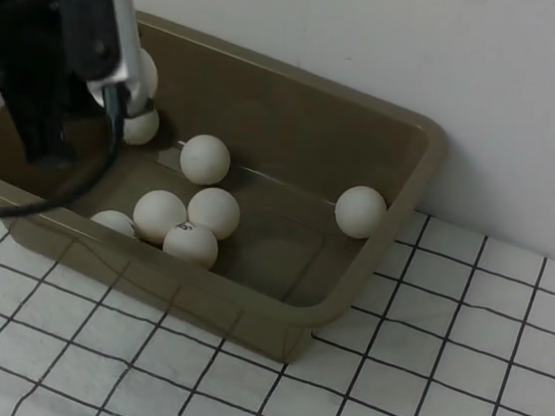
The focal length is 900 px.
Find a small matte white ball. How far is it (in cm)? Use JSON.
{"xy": [204, 153], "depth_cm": 70.5}
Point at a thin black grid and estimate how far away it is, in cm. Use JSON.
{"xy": [382, 317], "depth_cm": 65.9}
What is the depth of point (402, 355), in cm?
63.8
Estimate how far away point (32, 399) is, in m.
0.60
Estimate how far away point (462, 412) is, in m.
0.61
